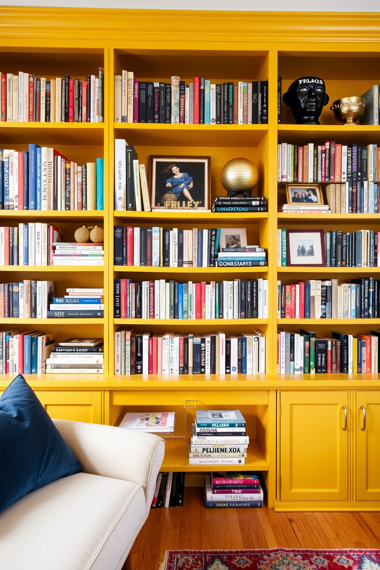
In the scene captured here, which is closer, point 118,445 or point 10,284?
point 118,445

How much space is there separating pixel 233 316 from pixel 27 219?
1.41 m

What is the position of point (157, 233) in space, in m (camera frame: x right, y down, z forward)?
(-0.19, -0.29, 2.12)

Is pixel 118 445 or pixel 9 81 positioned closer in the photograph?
pixel 118 445

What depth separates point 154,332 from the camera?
95.7 inches

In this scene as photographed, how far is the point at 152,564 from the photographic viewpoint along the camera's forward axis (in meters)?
1.62

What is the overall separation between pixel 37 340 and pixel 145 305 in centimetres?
64

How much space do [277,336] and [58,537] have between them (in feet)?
4.69

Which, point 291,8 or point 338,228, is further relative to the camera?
point 338,228

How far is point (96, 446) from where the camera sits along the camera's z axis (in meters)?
1.54

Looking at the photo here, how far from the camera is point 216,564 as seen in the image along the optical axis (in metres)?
1.61

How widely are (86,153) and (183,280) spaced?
3.39 ft

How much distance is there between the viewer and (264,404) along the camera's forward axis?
2066 millimetres

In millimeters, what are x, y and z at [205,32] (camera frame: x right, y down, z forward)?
(86, -1399, 2051)

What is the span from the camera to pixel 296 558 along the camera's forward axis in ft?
5.41

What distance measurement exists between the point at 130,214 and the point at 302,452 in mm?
1621

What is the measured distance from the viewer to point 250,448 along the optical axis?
2.24m

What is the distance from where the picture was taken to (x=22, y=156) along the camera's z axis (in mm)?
2074

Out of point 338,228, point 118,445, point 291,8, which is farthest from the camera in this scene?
point 338,228

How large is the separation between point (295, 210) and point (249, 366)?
0.95 metres

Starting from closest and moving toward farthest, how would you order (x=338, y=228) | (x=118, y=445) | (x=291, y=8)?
(x=118, y=445), (x=291, y=8), (x=338, y=228)

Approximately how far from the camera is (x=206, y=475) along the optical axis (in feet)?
7.41

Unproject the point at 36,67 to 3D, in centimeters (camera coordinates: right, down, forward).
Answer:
(-95, -135, 230)
